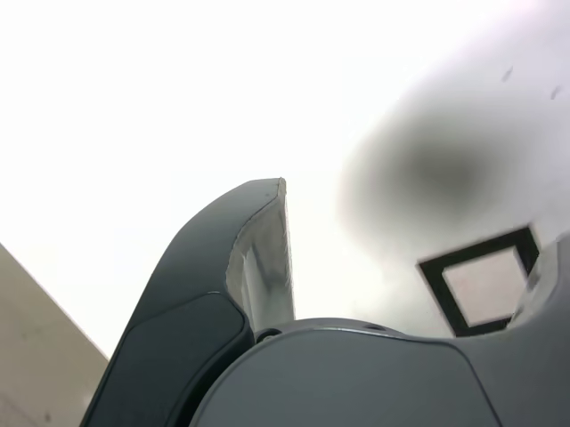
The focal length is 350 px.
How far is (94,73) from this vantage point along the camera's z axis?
1.044ft

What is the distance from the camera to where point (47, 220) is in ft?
1.38

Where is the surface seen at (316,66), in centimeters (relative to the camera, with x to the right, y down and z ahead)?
(2.7, -11.5, 27.0)

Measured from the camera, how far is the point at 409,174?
0.29 meters

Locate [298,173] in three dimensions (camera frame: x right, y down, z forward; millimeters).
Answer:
(15, -36, 314)

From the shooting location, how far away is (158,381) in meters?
0.06

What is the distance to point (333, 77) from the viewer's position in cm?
27.1

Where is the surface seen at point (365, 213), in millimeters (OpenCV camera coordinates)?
(75, 0, 315)

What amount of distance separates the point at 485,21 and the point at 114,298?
48.6 cm

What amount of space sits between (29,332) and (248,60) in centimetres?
157.4

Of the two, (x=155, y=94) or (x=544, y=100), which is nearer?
(x=544, y=100)

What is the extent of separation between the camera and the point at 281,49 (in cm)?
27.1

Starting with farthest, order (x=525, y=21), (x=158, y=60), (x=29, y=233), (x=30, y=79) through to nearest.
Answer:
(x=29, y=233)
(x=30, y=79)
(x=158, y=60)
(x=525, y=21)

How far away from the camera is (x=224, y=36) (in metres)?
0.28

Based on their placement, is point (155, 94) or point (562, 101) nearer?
point (562, 101)

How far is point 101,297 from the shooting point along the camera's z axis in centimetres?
46.1

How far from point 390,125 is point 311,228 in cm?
11.8

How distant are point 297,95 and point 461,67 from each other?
0.399 ft

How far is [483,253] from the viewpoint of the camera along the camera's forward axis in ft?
1.00

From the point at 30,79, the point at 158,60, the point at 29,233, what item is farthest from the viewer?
the point at 29,233

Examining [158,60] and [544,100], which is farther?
[158,60]

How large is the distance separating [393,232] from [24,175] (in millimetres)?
411

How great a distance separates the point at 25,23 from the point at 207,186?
21.7cm
